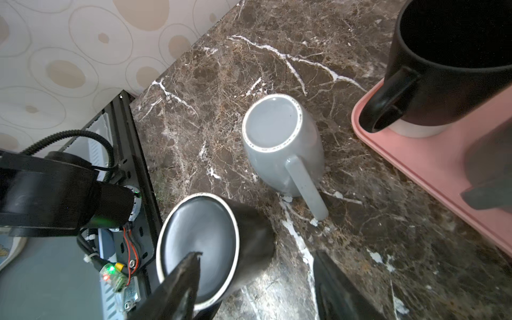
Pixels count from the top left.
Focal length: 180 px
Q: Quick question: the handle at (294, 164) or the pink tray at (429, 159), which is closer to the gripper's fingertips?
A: The handle
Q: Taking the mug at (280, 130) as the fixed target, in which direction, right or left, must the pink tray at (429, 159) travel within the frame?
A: Left
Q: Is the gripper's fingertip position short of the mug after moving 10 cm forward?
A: No
